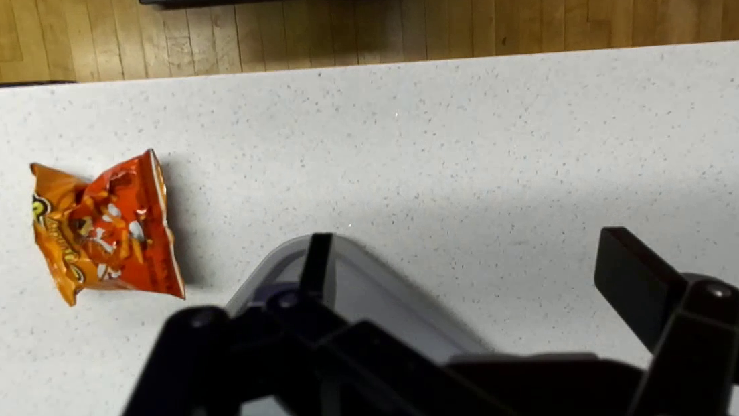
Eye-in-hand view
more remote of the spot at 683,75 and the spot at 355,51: the spot at 355,51
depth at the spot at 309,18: 1.3 m
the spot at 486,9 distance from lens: 1.3 m
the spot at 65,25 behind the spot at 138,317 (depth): 0.8 m
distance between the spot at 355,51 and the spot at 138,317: 1.0 m
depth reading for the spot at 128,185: 0.4 m
